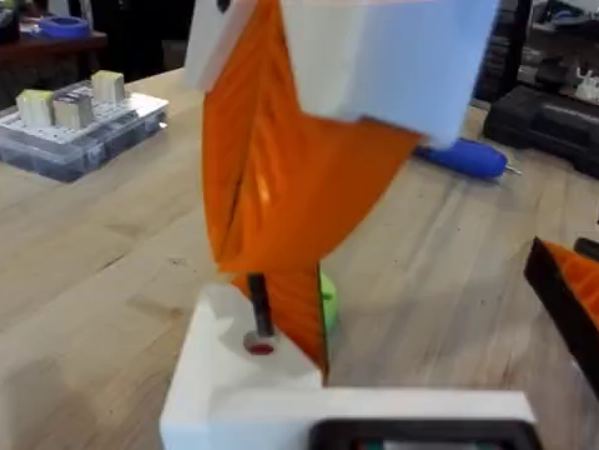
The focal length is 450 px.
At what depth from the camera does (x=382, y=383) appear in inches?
13.47

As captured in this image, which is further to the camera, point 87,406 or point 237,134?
point 87,406

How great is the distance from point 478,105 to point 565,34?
2.682 ft

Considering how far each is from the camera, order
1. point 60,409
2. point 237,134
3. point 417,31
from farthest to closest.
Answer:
point 60,409 → point 237,134 → point 417,31

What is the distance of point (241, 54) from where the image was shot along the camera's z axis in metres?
0.149

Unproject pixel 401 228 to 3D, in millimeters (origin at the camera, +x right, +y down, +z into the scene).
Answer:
(116, 4, 513)

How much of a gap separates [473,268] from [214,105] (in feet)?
1.259

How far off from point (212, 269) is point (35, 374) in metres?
0.157

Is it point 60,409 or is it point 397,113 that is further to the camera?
point 60,409

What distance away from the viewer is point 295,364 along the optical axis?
0.125m

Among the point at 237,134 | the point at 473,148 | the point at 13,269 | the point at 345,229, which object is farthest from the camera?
the point at 473,148

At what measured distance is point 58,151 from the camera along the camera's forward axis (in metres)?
0.507

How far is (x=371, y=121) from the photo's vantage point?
0.339ft

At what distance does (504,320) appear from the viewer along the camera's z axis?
408mm

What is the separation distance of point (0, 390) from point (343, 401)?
0.299m

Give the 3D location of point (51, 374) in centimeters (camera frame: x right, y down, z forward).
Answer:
(-17.1, 10.3, 32.1)

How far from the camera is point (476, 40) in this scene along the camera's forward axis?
10.1 cm

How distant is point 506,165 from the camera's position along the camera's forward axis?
2.023 feet

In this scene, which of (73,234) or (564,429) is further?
(73,234)

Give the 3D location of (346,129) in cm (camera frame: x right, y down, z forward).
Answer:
(1.1, -2.2, 10.3)

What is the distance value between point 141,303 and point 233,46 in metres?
0.282

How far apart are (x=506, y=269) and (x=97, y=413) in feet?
1.300

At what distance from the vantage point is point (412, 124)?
106mm
